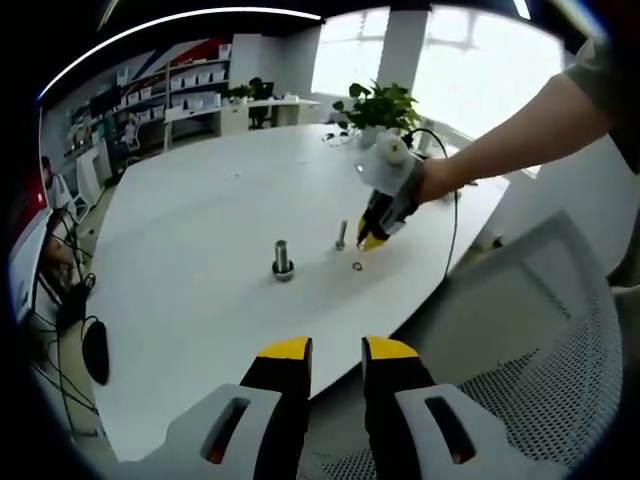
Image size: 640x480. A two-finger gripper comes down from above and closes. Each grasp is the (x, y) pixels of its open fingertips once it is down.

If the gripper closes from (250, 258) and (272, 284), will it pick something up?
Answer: No

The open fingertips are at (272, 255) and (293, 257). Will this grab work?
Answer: Yes

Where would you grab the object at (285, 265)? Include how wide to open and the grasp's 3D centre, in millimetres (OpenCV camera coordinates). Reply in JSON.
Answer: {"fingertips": [[271, 247], [295, 270]], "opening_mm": 61, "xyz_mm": [-77, 22, 318]}

